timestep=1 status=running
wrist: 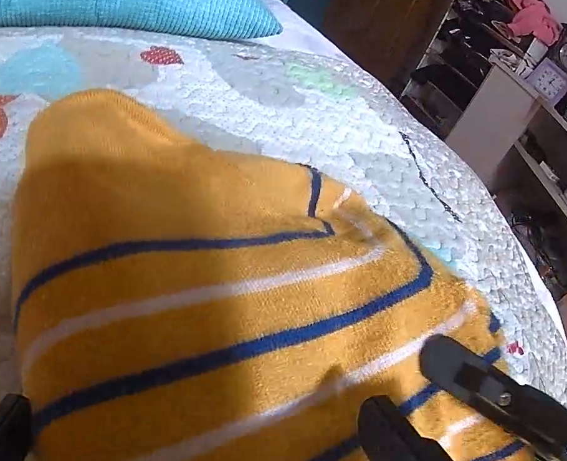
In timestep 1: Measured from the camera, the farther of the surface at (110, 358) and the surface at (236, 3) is the surface at (236, 3).
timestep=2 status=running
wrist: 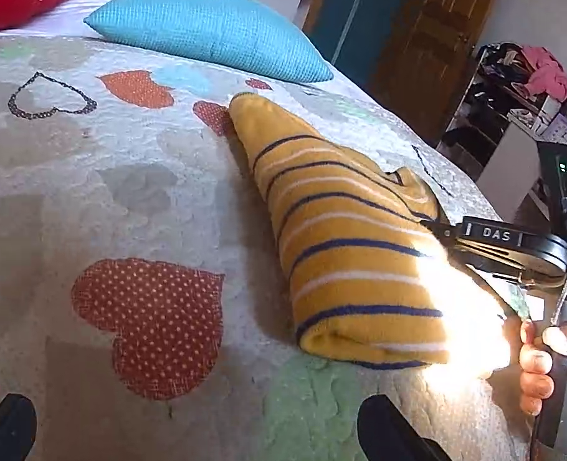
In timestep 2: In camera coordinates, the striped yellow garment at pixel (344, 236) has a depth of 221 millimeters.
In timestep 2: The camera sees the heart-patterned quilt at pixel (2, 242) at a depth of 190 millimeters.
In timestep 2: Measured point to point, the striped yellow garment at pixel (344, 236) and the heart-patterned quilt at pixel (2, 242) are 209 millimeters apart.
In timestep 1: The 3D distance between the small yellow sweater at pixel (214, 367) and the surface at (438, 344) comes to 92 millimeters.
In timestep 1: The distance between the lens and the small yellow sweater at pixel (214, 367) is 101 millimeters.
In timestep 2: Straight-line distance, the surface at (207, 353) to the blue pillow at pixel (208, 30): 561 millimeters.
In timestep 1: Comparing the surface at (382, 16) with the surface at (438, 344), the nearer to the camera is the surface at (438, 344).
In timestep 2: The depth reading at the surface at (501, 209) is 1665 millimeters.
